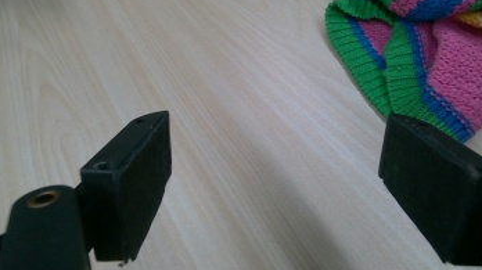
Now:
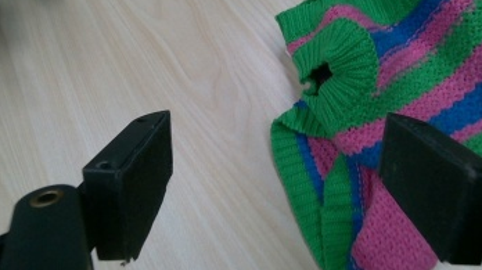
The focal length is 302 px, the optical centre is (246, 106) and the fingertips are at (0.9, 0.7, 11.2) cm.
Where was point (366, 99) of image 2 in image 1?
out of view
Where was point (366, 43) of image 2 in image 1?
out of view
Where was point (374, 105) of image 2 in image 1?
out of view
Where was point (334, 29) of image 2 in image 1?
out of view
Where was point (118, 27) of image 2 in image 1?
out of view
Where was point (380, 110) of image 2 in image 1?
out of view
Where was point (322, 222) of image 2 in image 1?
[386, 81]
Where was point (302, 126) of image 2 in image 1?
[355, 11]
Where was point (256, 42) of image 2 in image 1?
out of view
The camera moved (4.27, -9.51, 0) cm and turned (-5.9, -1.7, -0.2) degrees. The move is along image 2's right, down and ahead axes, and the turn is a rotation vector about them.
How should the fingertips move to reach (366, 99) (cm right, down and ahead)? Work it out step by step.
In image 1: out of view, so can't triangulate
Depth ≈ 15.5 cm
Right of the camera = (x − centre x) × depth ÷ focal length = (366 − 246) × 15.5 ÷ 302 = 6.2 cm
Down from the camera = (y − centre y) × depth ÷ focal length = (99 − 106) × 15.5 ÷ 302 = -0.4 cm
Offset = (right, down, depth) − fingertips = (6.2, -0.4, 15.5) − (0.9, 0.7, 11.2) = (5.3, -1.1, 4.3) cm
Would closing now pinch that exact spot? no
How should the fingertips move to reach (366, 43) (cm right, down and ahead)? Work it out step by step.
In image 1: out of view, so can't triangulate
Depth ≈ 15.7 cm
Right of the camera = (x − centre x) × depth ÷ focal length = (366 − 246) × 15.7 ÷ 302 = 6.2 cm
Down from the camera = (y − centre y) × depth ÷ focal length = (43 − 106) × 15.7 ÷ 302 = -3.3 cm
Offset = (right, down, depth) − fingertips = (6.2, -3.3, 15.7) − (0.9, 0.7, 11.2) = (5.3, -4.0, 4.5) cm
Would closing now pinch that exact spot? no
